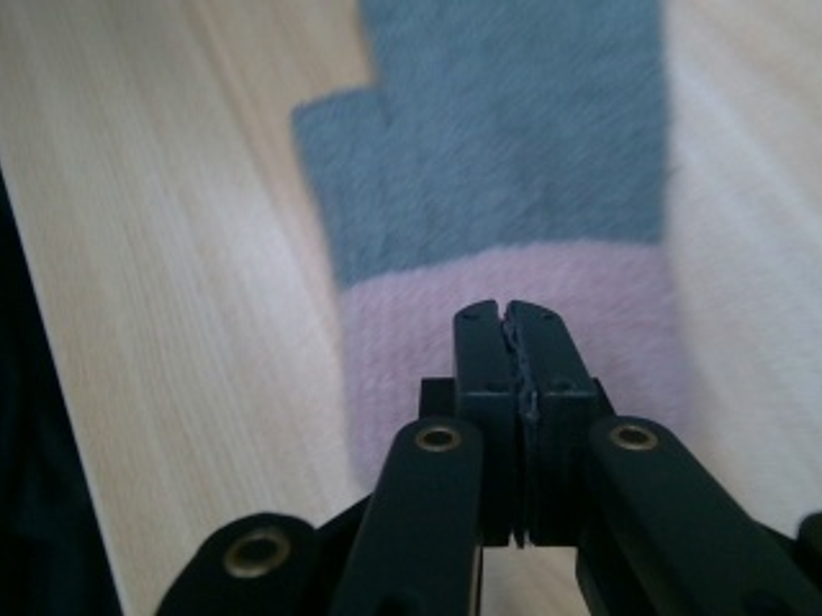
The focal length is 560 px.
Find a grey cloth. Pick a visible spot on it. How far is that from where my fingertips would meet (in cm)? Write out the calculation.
Where the fingertips would meet: at (500, 340), depth ≈ 11.2 cm
Grey cloth: at (497, 150), depth ≈ 15.8 cm
Ahead = object depth − fingertip depth = 15.8 − 11.2 = 4.6 cm
Right of the fingertips ≈ 0.3 cm
Down from the fingertips ≈ -5.1 cm
Total distance = √(ahead² + right² + down²) = √(4.6² + 0.3² + (-5.1)²) = 6.9 cm
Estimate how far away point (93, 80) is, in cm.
19.7
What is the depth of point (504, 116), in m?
0.160
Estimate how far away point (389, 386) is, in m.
0.150
